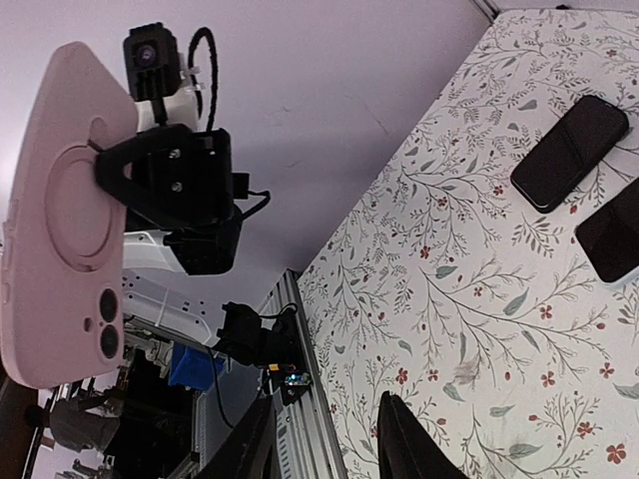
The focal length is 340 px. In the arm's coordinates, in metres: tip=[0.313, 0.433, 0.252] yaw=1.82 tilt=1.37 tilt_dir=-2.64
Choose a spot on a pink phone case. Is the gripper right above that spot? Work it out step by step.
Pink phone case: pixel (61, 319)
Spot straight below the gripper: (561, 434)
Error right in the picture ≈ -0.057 m
Error up in the picture ≈ 0.023 m
Picture right, in the arm's axes = (cos(yaw), sin(yaw)) = (cos(1.82), sin(1.82)) = (-0.247, 0.969)
Picture up, in the arm's axes = (-sin(yaw), cos(yaw)) = (-0.969, -0.247)
Move = error right × picture right + error up × picture up = -0.057 × (-0.247, 0.969) + 0.023 × (-0.969, -0.247) = (-0.008, -0.061) m
New position = tip + move = (0.313, 0.433) + (-0.008, -0.061) = (0.305, 0.372) m
Distance to move = √((-0.008)² + (-0.061)²) = 0.062 m
Lined up (within 0.02 m)? 0.062 ≥ 0.02, so no
